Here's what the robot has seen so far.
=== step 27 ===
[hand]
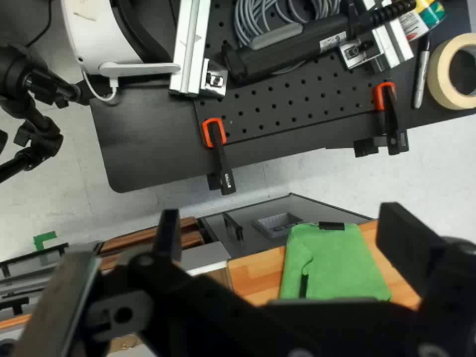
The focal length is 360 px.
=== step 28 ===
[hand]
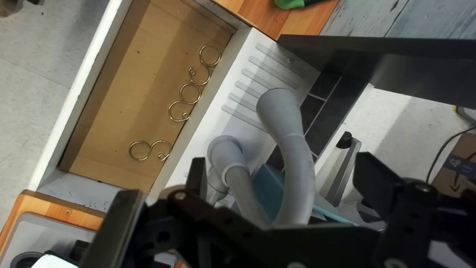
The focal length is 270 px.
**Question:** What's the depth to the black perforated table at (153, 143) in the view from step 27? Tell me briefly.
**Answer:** I'd say 51.6 cm.

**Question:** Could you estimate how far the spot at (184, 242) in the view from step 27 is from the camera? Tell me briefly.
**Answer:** Maybe 93.1 cm.

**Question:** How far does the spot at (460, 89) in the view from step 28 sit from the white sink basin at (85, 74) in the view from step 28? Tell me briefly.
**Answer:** 36.8 cm or so.

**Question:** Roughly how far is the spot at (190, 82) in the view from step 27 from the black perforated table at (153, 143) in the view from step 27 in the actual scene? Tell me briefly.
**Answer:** ~10.3 cm

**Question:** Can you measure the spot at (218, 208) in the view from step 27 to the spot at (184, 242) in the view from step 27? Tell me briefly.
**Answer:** Straight line: 33.2 cm.

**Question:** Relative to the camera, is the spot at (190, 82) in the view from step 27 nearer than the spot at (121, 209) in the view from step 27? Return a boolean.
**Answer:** true

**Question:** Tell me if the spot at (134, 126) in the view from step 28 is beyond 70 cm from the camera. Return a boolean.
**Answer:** false

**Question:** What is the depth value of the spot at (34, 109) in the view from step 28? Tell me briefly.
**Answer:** About 82.6 cm from the camera.

